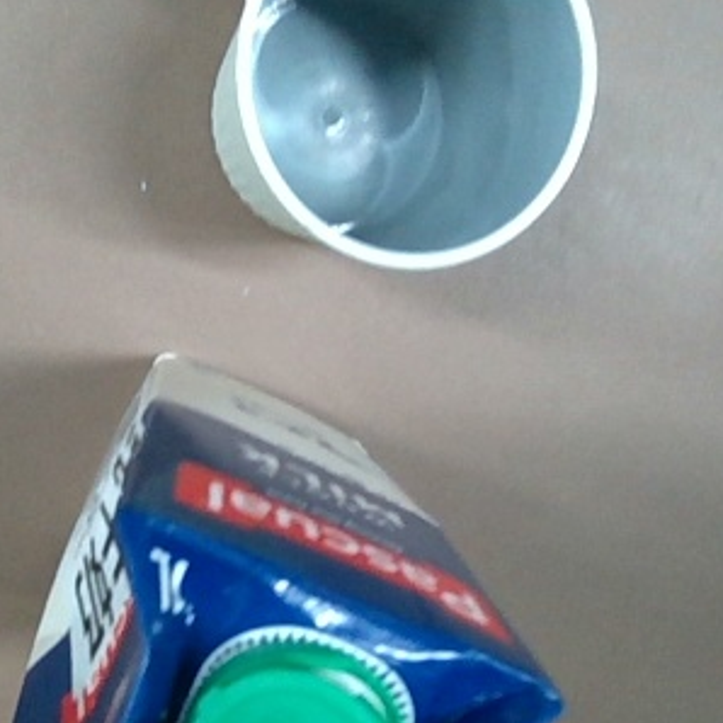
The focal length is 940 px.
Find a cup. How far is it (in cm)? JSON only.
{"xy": [403, 100], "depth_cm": 29.7}
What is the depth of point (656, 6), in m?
0.302
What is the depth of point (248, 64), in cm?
20.5
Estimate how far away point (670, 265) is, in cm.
32.1
